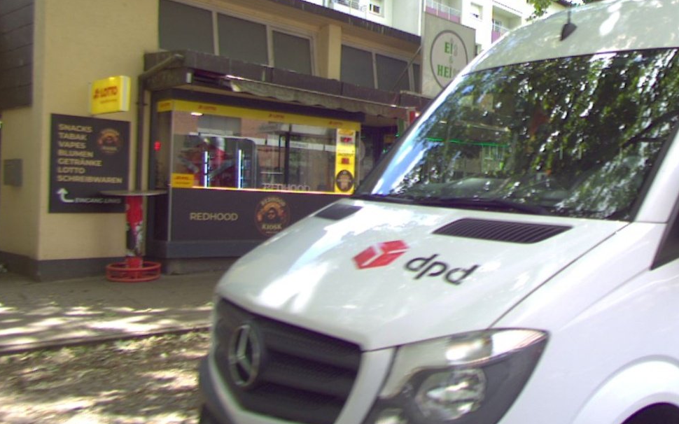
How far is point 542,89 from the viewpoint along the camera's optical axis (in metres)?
4.30

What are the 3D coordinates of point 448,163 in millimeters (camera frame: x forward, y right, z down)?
(4089, 658, -279)

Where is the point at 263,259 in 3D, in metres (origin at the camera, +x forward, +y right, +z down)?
(2.89, -0.29, 0.19)

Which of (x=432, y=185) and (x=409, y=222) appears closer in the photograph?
(x=409, y=222)

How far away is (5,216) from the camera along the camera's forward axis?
10.3 metres

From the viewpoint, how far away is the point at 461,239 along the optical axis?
2343 mm

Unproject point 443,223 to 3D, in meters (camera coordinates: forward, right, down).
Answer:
(2.54, 0.39, 0.04)

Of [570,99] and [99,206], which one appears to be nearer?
[570,99]

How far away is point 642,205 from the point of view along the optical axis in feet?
7.35

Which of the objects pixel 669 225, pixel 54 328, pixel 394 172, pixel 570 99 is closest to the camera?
pixel 669 225

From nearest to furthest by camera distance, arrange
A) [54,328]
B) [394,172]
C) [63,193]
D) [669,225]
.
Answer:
[669,225]
[394,172]
[54,328]
[63,193]

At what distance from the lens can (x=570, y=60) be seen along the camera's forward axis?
119 inches

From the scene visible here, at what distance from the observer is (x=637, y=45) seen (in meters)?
2.85

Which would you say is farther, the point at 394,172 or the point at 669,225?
the point at 394,172

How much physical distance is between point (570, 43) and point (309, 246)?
1.59 meters

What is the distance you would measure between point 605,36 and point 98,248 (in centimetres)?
805

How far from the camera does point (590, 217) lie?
2.27 m

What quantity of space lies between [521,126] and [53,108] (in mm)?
6830

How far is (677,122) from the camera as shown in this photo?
2.43 m

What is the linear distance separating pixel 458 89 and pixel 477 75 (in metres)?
0.19

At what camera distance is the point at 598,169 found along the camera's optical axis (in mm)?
2695

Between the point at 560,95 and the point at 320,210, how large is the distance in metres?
1.85

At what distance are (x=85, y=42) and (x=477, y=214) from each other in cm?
820
